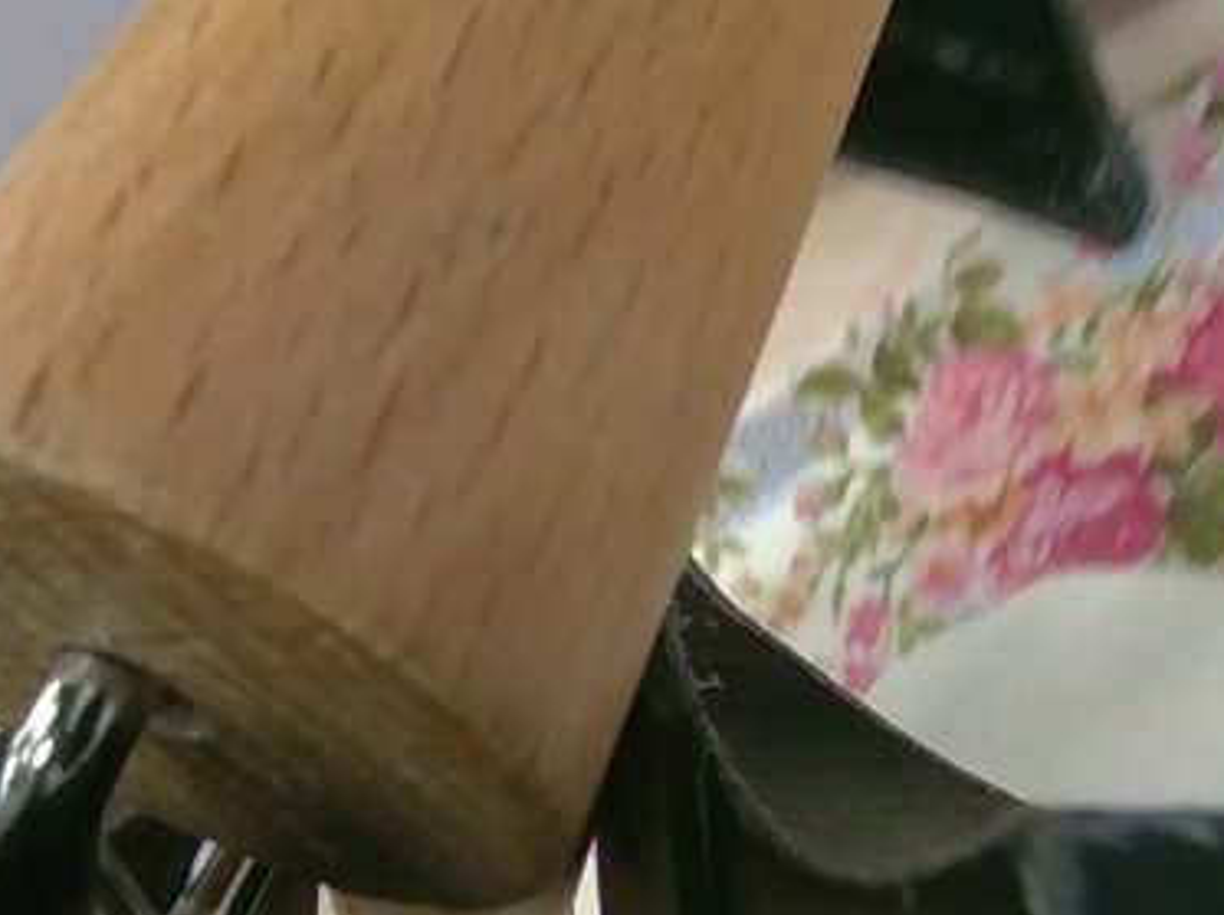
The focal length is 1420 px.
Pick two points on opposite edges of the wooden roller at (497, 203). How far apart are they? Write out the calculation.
True size ~ 4.7 cm
Endpoints: (103, 60), (772, 303)
Apparent size = sqrt((772 - 103)**2 + (303 - 60)**2) = 712 px
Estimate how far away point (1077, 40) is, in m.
0.249
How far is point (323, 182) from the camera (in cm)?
8.1
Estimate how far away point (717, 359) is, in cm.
9.3
